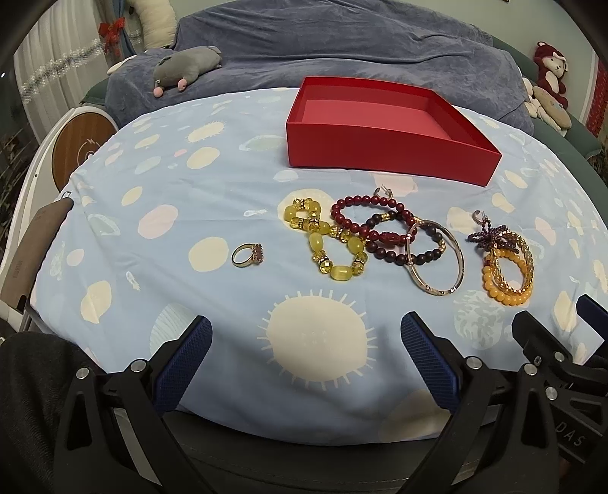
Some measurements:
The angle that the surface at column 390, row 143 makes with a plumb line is 0°.
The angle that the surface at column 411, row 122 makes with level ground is 1°.
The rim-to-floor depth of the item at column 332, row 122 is 4.7 centimetres.
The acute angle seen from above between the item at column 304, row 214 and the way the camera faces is 35°.
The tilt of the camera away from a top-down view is 37°.
